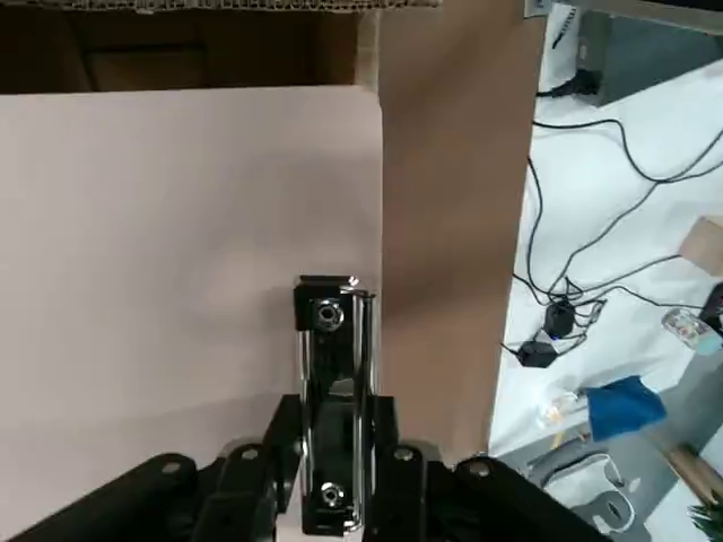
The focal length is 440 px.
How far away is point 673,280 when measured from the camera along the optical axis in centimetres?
102.4

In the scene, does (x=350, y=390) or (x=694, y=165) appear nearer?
(x=350, y=390)

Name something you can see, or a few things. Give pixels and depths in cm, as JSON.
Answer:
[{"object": "paper", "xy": [168, 226], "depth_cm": 14.6}]

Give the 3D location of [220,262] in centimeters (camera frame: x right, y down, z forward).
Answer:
(-4.8, -0.5, 14.7)

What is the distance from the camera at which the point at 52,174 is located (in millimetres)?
143

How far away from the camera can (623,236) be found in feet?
2.834

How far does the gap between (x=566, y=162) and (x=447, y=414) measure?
2.094 feet

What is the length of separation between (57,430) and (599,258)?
94.0 cm

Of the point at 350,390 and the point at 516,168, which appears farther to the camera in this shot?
the point at 516,168

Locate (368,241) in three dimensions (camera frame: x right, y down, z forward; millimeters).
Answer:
(2, -12, 148)

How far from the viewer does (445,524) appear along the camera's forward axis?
3.88 inches

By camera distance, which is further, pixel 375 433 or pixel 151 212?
pixel 151 212

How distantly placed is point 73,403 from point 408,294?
0.638 metres

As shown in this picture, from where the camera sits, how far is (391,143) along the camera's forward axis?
58.5cm

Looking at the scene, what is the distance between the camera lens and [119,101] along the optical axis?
5.48 inches

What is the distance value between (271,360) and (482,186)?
59.3 centimetres

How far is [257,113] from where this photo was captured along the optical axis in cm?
14.0

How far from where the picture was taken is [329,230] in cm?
14.6
